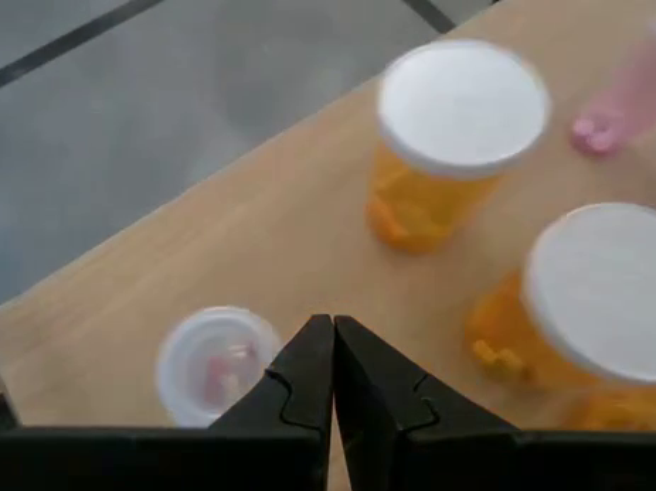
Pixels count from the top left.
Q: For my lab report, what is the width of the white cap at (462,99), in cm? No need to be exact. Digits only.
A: 5
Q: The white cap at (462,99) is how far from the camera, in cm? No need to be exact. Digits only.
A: 12
